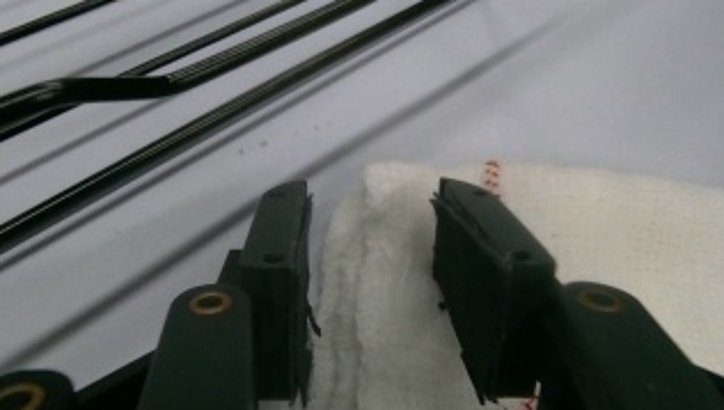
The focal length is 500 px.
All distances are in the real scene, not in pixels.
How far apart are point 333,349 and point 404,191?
0.109ft

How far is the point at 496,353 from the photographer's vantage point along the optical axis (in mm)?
69

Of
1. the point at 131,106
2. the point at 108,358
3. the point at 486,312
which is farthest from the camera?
the point at 131,106

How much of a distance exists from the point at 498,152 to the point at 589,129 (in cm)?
3.3

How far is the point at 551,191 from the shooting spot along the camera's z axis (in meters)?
0.105

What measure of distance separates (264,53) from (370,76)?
0.101 ft

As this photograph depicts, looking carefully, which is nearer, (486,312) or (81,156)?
(486,312)

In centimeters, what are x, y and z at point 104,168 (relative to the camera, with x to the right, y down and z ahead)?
(-6.1, -0.9, 11.3)

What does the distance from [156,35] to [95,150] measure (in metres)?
0.039

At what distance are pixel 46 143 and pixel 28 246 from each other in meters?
0.026

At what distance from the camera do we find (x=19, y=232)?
0.101 meters

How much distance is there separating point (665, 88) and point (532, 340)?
5.50 inches

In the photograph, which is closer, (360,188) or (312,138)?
(360,188)

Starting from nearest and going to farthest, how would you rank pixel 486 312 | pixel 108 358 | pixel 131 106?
1. pixel 486 312
2. pixel 108 358
3. pixel 131 106

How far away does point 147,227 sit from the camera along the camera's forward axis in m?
0.110

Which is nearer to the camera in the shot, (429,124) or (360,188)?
(360,188)

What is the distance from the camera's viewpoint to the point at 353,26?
0.150m

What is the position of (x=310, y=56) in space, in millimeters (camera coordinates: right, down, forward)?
(-15, -43, 141)

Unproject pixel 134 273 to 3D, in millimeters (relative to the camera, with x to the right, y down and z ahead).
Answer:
(-50, 15, 105)

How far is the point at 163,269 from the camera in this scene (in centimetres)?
10.7

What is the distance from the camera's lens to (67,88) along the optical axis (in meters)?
0.057

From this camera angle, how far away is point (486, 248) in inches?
2.87

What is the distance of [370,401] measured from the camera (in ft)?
0.271
